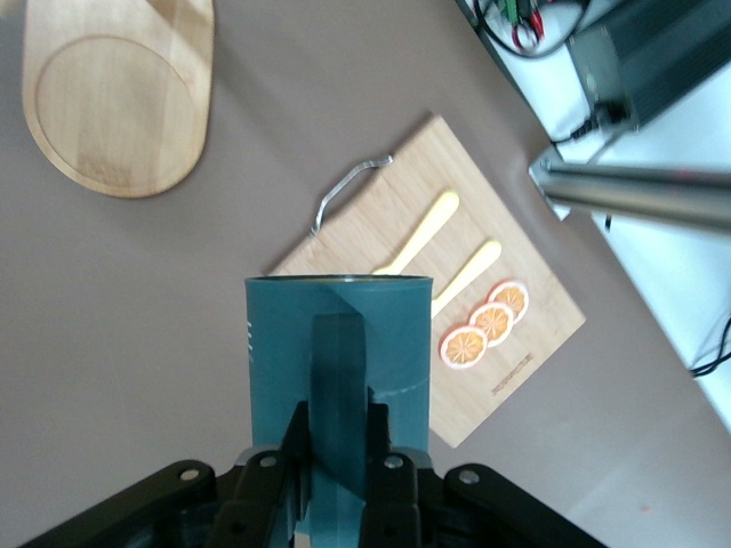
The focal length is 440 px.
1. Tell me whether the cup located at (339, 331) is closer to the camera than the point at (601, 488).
Yep
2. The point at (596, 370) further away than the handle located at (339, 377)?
Yep
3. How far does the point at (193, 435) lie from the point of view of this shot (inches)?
About 18.8 in
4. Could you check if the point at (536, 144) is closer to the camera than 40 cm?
Nope
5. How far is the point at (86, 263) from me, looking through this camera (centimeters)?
About 40.2 cm
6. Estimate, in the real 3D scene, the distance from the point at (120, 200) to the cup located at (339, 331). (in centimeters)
About 35.0 cm
